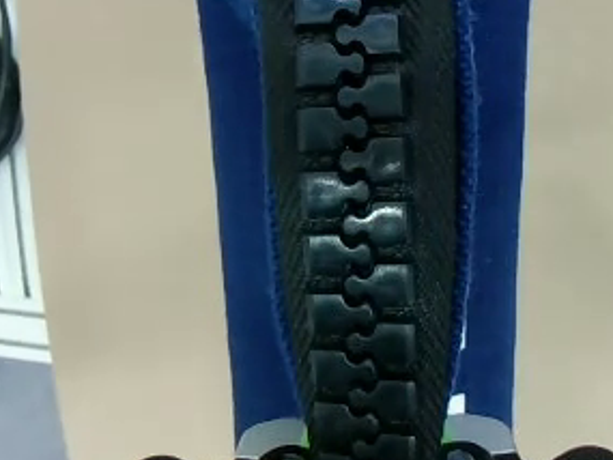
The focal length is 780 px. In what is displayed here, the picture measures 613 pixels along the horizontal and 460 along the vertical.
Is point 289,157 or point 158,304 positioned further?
point 158,304

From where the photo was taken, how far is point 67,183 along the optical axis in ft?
1.46

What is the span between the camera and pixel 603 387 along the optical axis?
0.44 meters

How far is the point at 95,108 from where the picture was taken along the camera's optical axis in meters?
0.43

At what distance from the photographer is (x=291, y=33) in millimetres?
97

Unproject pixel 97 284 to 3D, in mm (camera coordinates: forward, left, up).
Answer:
(462, 126, -34)

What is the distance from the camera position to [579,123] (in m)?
0.39

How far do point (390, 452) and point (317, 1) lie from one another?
0.06 m

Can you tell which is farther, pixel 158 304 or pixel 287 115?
pixel 158 304

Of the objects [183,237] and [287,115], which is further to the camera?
[183,237]

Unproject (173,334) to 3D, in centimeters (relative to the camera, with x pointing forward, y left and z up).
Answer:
(46.5, 8.0, -6.3)

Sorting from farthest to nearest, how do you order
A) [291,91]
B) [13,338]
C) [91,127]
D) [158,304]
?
[13,338] → [158,304] → [91,127] → [291,91]

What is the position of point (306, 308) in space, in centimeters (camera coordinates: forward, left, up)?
(10.1, 0.0, -1.0)

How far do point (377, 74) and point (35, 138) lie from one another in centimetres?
38.4

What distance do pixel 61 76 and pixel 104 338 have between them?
0.16 m

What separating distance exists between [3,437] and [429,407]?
174.1 centimetres

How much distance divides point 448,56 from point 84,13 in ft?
1.16

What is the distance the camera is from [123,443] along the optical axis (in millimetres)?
499

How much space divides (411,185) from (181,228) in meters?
0.36

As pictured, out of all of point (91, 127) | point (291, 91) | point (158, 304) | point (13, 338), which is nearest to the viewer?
point (291, 91)

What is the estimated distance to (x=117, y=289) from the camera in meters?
0.46

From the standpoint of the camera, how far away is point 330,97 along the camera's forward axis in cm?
9.6

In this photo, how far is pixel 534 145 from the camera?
39.6 centimetres
